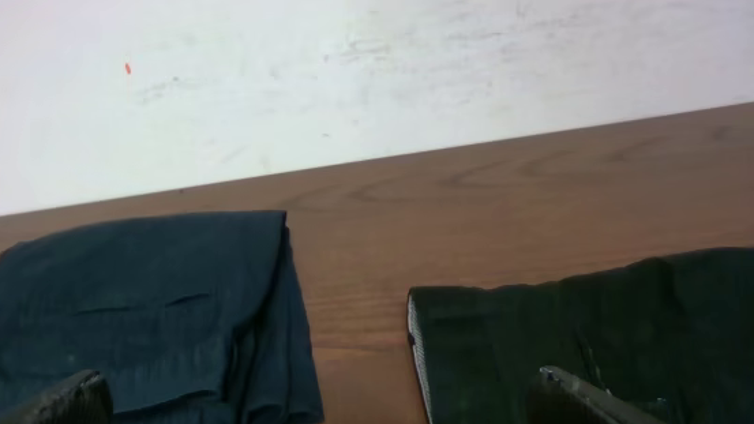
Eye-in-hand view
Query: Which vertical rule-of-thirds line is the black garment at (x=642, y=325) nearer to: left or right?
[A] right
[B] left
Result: [A] right
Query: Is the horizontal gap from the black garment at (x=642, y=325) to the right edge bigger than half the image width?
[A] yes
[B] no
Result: [B] no
